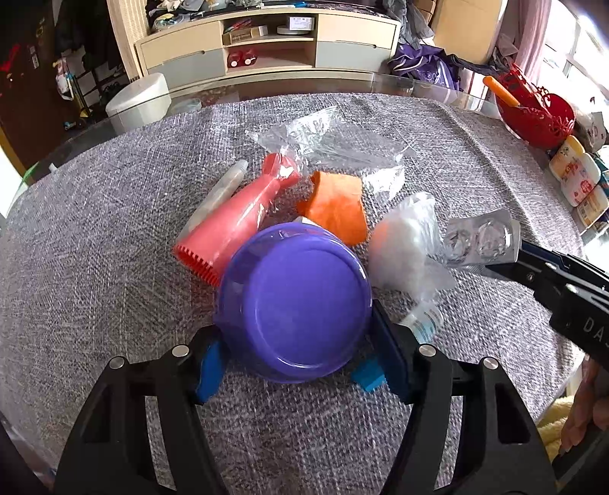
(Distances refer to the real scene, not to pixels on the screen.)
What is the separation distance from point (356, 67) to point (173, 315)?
150.0 cm

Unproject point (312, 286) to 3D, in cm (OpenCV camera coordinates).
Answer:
(0.3, 1.7, 9.5)

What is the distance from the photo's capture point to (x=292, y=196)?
16.1 centimetres

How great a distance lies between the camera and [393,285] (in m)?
0.122

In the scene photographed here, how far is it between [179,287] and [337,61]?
1.434m

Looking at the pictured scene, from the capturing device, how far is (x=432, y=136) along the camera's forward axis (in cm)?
22.1

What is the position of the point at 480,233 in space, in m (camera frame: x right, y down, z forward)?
(0.095, -0.006, 0.102)

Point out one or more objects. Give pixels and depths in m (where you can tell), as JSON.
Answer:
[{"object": "purple round lid", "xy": [300, 304], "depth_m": 0.092}, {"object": "clear plastic bag", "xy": [331, 141]}, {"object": "coral plastic nozzle", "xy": [232, 224], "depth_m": 0.115}, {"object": "red basket", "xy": [536, 110]}, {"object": "clear tube", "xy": [224, 186]}, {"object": "crumpled whitish bag", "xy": [403, 247], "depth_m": 0.114}]

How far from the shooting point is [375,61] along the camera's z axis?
1040 millimetres

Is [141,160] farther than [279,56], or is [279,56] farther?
[279,56]

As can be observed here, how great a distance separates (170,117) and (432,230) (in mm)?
297

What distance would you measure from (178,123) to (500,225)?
307 mm

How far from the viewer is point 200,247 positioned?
10.2 cm

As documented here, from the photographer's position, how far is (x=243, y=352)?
88 millimetres

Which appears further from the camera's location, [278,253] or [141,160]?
[141,160]

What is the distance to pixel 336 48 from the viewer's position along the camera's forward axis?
3.151 feet

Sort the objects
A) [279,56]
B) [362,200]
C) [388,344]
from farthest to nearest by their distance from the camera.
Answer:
1. [279,56]
2. [362,200]
3. [388,344]

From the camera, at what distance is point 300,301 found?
9.2 cm
